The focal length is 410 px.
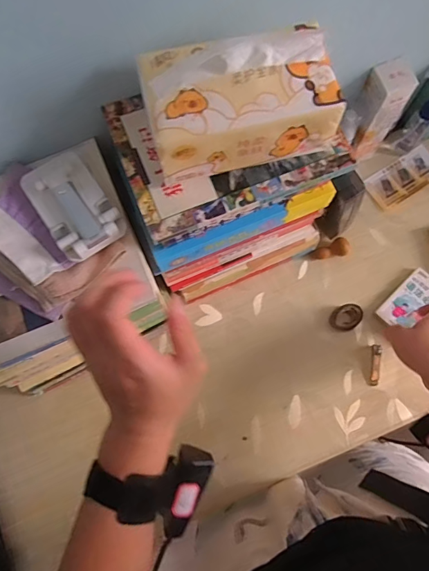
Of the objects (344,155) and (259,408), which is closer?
(344,155)

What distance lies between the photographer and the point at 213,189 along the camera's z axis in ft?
1.27

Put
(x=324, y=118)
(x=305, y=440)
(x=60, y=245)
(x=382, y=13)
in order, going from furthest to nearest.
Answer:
1. (x=382, y=13)
2. (x=305, y=440)
3. (x=60, y=245)
4. (x=324, y=118)

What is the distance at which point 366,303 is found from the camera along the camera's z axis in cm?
62.5

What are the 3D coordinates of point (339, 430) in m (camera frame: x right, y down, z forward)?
(0.177, 0.206, 0.589)

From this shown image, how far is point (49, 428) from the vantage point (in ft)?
2.03

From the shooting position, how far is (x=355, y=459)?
0.69 m

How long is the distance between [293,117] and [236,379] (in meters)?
0.39

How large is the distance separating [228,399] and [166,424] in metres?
0.29

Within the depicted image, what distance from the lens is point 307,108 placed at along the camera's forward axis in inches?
12.90

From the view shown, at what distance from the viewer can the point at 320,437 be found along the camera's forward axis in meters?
0.59

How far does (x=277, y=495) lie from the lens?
20.26 inches

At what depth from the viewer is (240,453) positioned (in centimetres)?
58.1

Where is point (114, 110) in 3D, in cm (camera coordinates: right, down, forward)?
(-9.6, -16.8, 40.0)

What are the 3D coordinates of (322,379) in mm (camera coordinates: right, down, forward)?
(158, 137, 605)

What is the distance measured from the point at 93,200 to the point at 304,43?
0.759 ft

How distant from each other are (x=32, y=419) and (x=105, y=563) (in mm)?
363

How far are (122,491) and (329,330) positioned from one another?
398 mm

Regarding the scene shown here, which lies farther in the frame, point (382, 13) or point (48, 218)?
point (382, 13)

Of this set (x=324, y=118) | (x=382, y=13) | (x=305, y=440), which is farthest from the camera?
(x=382, y=13)

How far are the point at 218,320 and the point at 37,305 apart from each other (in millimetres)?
291

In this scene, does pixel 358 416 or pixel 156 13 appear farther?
pixel 156 13

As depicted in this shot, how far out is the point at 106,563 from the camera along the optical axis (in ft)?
0.98
